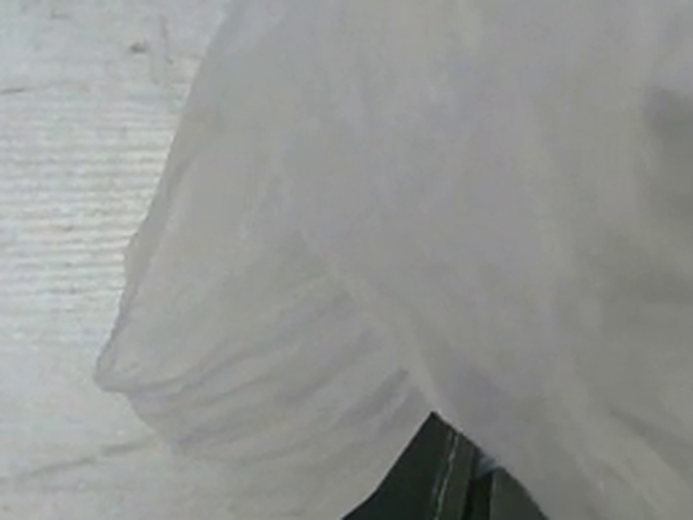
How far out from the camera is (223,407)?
26.2cm

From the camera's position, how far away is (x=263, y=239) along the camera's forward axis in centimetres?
26.1

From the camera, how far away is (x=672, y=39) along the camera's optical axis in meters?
0.27

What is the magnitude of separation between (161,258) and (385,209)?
0.181ft

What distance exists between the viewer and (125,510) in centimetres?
26.2

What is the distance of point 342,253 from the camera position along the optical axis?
0.26 meters

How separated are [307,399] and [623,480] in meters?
0.09

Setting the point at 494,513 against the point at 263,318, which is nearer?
the point at 494,513

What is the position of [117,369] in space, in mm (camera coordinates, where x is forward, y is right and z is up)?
(263, -53, -26)

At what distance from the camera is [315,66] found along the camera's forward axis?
265mm

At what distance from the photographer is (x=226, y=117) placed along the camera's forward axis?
0.27m

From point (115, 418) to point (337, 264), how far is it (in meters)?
0.06

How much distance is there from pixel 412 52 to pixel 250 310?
0.07m

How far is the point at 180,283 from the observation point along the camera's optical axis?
263mm

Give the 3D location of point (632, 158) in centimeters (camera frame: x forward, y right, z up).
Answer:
(26.5, 7.2, 2.6)

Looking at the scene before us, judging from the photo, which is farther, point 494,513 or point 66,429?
point 66,429
